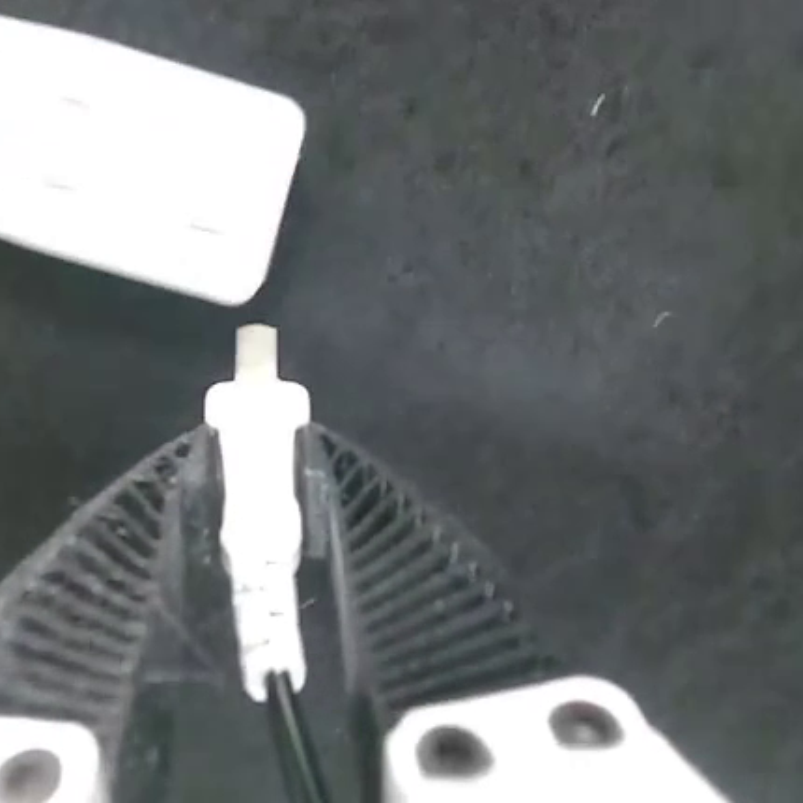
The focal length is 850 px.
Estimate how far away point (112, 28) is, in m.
0.133
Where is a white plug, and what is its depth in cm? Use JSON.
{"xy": [90, 150], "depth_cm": 11.7}
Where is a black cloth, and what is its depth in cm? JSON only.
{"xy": [600, 275], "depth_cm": 14.0}
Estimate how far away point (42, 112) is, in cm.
11.6
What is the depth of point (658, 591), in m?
0.148
